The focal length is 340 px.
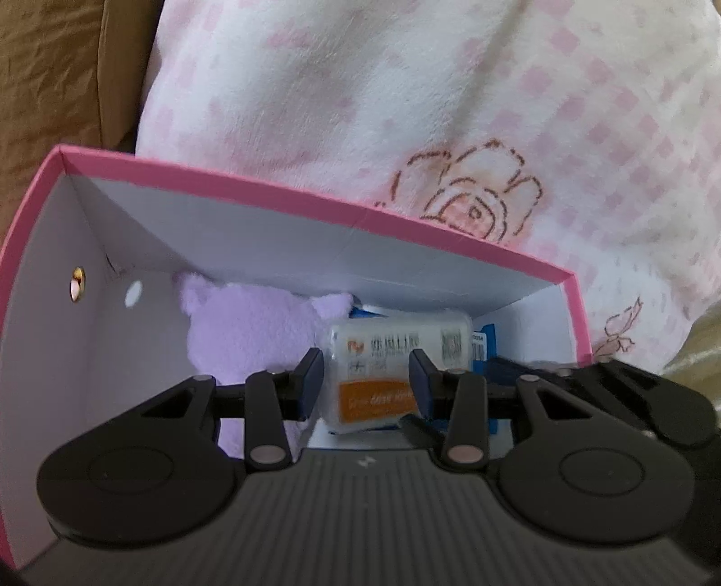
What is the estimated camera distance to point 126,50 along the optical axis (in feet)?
0.355

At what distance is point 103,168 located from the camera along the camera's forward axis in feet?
0.307

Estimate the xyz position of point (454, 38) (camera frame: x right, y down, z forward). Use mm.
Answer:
(36, -98, 108)

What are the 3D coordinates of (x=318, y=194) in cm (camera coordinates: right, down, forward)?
(-1.7, -3.1, 12.1)

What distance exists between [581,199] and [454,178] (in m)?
0.092

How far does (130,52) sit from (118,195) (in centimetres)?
8.5

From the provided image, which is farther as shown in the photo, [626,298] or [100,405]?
[626,298]

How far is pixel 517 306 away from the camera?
0.225 metres

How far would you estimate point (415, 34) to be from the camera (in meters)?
0.107

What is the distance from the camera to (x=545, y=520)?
0.039m

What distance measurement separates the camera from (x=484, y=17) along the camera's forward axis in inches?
3.95

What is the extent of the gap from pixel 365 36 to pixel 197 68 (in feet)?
0.246

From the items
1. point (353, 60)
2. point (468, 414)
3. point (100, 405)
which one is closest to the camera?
point (468, 414)

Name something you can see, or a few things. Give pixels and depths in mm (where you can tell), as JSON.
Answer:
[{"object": "white-and-orange packet", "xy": [382, 370], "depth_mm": 160}, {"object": "pink-rimmed white box", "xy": [316, 205], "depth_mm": 125}, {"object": "purple plush toy", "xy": [252, 328], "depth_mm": 166}, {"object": "brown cushion", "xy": [50, 89]}, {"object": "blanket", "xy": [450, 112], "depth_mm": 135}]

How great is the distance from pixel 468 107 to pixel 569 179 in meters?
0.081

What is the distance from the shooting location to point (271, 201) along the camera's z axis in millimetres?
123

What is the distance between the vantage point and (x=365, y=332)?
16.2 centimetres

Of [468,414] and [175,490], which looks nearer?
[175,490]
